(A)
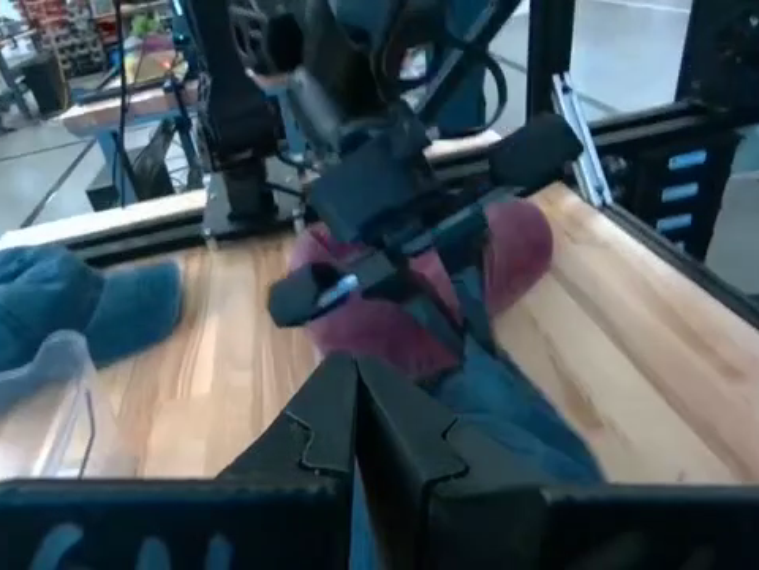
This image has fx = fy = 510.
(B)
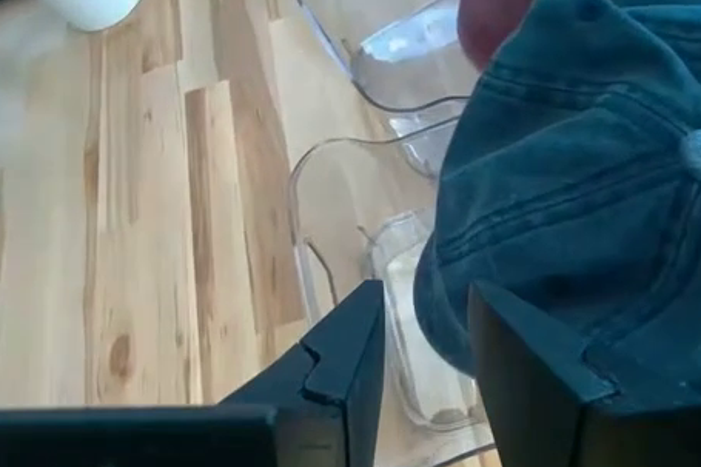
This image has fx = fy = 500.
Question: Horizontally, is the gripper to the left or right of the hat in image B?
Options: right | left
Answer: left

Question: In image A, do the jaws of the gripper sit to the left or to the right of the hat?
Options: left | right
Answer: right

